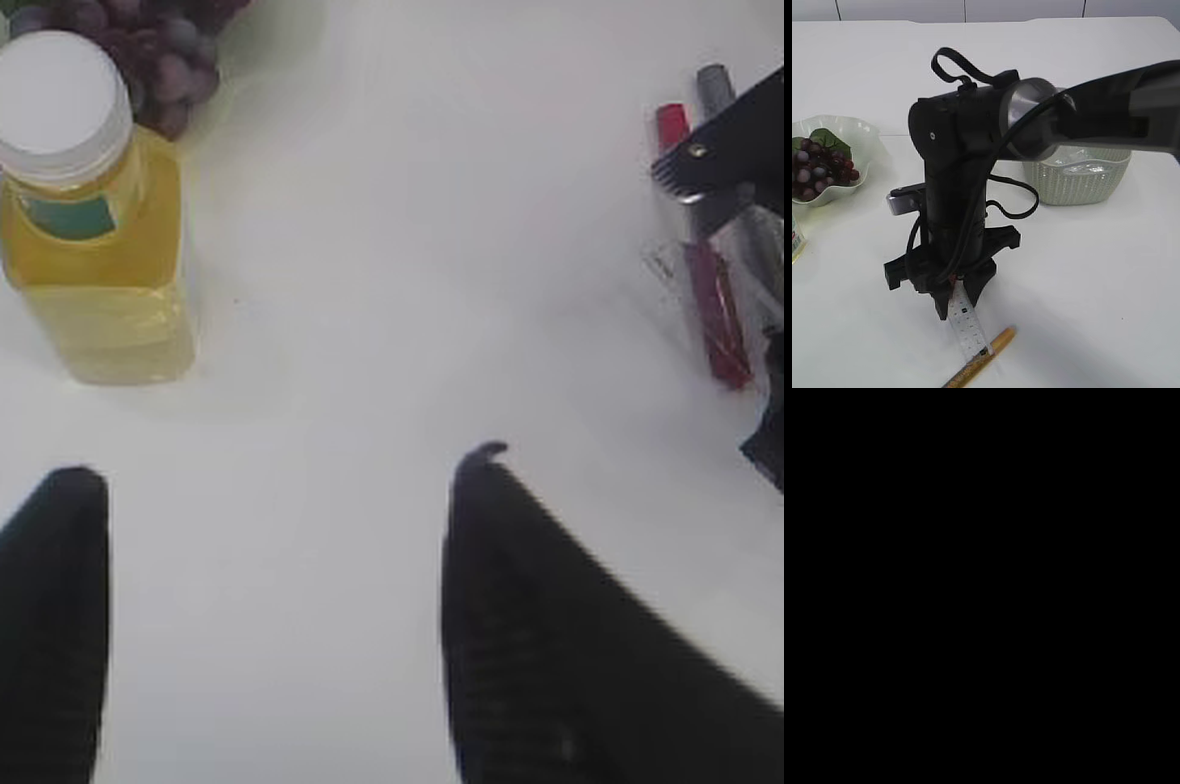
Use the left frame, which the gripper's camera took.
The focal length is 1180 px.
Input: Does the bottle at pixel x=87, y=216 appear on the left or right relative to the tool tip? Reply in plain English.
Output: The bottle at pixel x=87, y=216 is positioned to the gripper's left.
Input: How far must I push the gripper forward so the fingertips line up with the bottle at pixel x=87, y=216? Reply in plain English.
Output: For the fingertips to be even with the bottle at pixel x=87, y=216, the arm must advance 22.8 centimetres.
